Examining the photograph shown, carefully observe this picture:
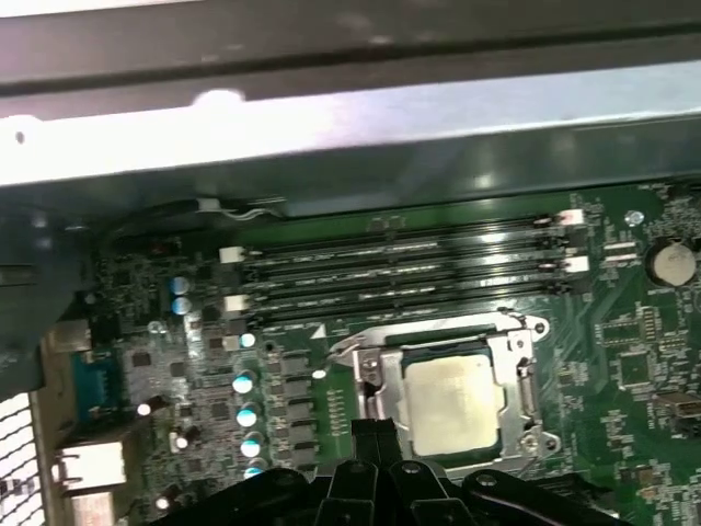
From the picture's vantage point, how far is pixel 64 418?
0.17 m

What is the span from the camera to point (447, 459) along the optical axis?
195 mm

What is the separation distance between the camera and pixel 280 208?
18.5 centimetres

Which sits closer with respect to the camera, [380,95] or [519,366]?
[380,95]

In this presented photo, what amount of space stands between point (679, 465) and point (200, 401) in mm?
230

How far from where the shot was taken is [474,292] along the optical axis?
7.92 inches

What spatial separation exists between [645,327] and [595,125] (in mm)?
195

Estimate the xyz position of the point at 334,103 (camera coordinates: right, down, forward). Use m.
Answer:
(-0.002, -0.019, 0.051)

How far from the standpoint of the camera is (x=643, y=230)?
206mm

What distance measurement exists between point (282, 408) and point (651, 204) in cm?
20.0

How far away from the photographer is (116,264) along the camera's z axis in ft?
0.64

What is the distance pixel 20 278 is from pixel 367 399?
0.14 metres

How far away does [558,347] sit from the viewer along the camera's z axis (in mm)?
205

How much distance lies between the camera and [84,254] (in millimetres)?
157

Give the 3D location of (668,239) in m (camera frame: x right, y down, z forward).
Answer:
(0.151, -0.013, 0.202)

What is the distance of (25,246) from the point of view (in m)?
0.12

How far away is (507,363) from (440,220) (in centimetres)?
7.2

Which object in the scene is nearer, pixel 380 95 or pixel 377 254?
pixel 380 95

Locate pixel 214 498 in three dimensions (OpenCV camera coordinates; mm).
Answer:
(-30, 51, 95)

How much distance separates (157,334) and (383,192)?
4.73 inches
